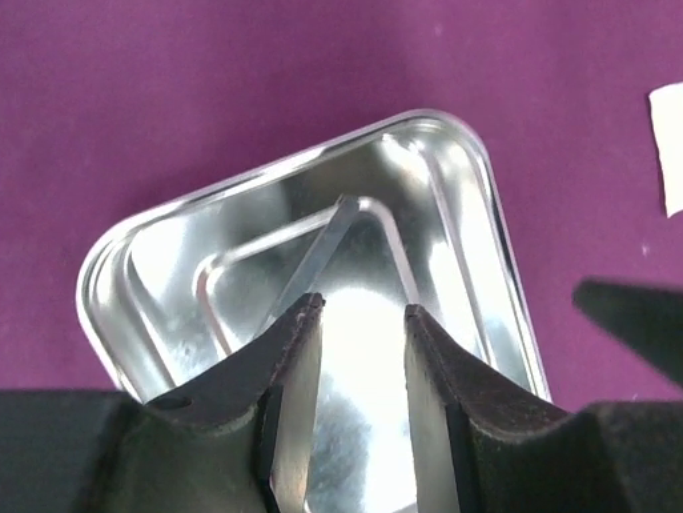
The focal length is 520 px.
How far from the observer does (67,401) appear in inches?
1.39

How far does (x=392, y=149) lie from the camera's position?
0.238 metres

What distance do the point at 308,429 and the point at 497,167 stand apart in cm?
17.7

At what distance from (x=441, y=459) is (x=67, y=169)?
189 mm

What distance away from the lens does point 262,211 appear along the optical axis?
0.749 ft

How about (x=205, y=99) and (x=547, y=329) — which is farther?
(x=547, y=329)

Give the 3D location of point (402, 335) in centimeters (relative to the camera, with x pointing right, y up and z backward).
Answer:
(3.1, -3.9, -25.9)

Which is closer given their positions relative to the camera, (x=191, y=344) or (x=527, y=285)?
(x=191, y=344)

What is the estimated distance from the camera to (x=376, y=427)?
0.266 metres

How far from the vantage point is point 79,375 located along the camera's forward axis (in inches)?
8.77

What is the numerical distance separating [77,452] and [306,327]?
0.087 m

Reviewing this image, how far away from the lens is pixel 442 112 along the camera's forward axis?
0.235m

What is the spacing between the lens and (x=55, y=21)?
0.194 metres

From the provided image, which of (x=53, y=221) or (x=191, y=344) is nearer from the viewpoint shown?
(x=53, y=221)

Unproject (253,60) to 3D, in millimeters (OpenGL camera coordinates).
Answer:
(-36, 81, -214)

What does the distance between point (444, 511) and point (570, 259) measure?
0.764 feet

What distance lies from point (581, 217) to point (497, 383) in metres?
0.215

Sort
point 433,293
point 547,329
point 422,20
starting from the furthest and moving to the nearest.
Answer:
point 547,329 > point 433,293 > point 422,20

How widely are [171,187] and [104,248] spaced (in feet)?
0.117

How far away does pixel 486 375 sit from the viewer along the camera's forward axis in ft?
0.300

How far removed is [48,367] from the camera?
219mm

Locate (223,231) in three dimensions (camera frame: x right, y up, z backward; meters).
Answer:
(-0.051, 0.011, -0.226)

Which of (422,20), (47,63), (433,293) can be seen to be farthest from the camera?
(433,293)
